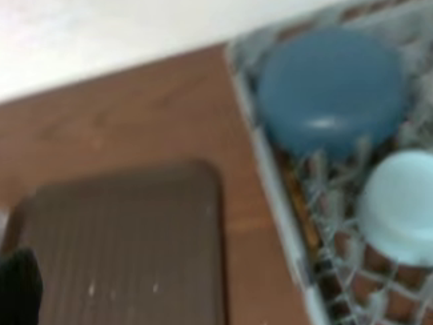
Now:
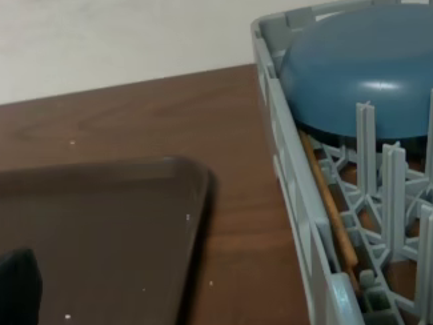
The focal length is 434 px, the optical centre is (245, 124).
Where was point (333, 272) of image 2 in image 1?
[308, 284]
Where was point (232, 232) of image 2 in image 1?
[239, 217]
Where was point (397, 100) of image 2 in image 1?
[336, 136]
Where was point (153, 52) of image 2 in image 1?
[138, 46]
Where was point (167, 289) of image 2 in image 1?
[210, 262]
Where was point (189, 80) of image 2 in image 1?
[173, 65]
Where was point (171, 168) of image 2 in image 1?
[185, 166]
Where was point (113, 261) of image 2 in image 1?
[170, 246]
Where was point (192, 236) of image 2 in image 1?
[216, 225]
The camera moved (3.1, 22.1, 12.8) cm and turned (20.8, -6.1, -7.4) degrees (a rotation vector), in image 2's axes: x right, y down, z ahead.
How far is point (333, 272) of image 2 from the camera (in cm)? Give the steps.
In image 1: (308, 284)
Lens distortion: small
Corrected for the turn = (308, 284) rotated by (-20.8, 6.1, 7.4) degrees = (339, 522)
Shift in y = 522 − 272 = 250 px
Pixels from centre = 522 − 124 = 398 px
Depth = (focal length × move down − pixels from centre × move ahead) / shift = (434 × 22.1 − 398 × 12.8) / 250 = (9591.4 − 5094.4) / 250 = 4497 / 250 = 18.0 cm
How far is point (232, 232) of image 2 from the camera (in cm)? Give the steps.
In image 1: (239, 217)
Lens distortion: small
Corrected for the turn = (239, 217) rotated by (-20.8, 6.1, 7.4) degrees = (263, 406)
Shift in y = 406 − 232 = 174 px
Pixels from centre = 406 − 124 = 282 px
Depth = (focal length × move down − pixels from centre × move ahead) / shift = (434 × 22.1 − 282 × 12.8) / 174 = (9591.4 − 3609.6) / 174 = 5981.8 / 174 = 34.4 cm
